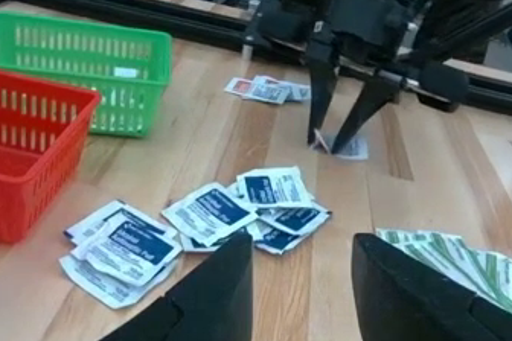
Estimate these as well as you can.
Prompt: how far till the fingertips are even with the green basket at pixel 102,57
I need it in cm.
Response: 37.1 centimeters

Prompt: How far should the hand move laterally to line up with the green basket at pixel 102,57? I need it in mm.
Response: Left: 159 millimeters

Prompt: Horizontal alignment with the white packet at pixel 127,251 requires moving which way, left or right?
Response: Left

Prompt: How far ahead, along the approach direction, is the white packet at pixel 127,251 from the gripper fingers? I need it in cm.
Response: 16.3 centimeters

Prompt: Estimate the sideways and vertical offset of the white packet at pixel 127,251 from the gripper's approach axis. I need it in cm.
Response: Left: 9.0 centimeters, then down: 8.9 centimeters

